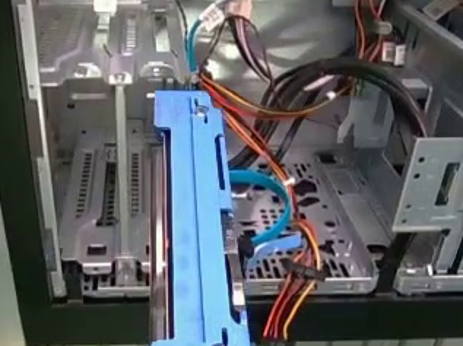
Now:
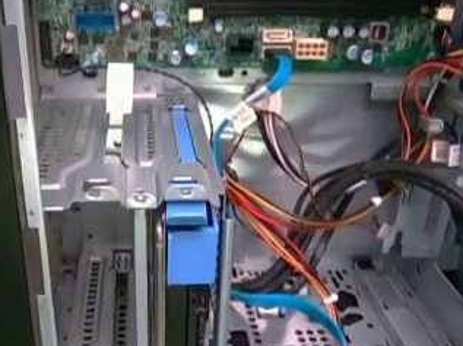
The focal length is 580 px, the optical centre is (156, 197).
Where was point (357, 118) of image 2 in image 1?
[319, 24]
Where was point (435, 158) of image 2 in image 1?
[385, 58]
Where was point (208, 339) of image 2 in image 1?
hidden
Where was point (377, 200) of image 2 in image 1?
[331, 95]
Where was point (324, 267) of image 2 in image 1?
[291, 161]
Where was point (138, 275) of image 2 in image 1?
[119, 146]
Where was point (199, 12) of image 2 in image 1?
out of view
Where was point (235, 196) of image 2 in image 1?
[207, 89]
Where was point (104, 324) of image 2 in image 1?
[95, 200]
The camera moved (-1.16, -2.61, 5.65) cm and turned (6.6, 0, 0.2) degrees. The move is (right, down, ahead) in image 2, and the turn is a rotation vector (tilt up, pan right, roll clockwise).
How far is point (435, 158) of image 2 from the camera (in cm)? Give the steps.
In image 1: (385, 58)
Lens distortion: small
Without the rotation = (385, 58) rotated by (-6.6, 0, -0.2) degrees = (380, 126)
Shift in x = 380 - 435 = -55 px
Pixels from centre = 380 - 156 = 224 px
Depth = (focal length * move right - pixels from centre * move ahead) / shift = (580 * (-1.16) - 224 * 5.65) / (-55) = (-672.8 - 1265.6) / (-55) = -1938.4 / (-55) = 35.2 cm
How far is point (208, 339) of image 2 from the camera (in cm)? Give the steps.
In image 1: hidden, so can't triangulate
Depth: about 27.4 cm
